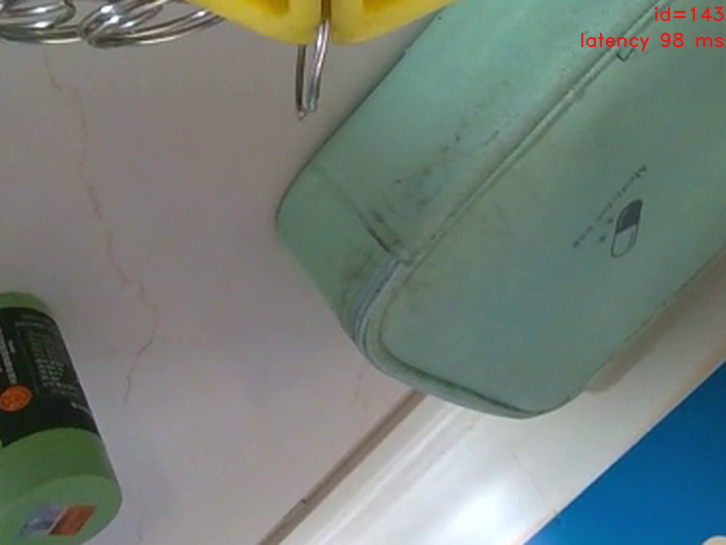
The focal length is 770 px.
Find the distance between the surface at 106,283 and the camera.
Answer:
364 millimetres
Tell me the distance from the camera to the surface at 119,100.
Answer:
307 millimetres
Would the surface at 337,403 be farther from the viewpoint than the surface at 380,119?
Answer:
yes
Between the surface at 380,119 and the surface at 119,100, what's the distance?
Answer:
117 millimetres
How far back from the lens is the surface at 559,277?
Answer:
396 millimetres
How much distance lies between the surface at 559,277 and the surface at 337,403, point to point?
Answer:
208 millimetres
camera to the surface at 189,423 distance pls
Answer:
469 millimetres
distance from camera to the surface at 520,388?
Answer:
450 millimetres
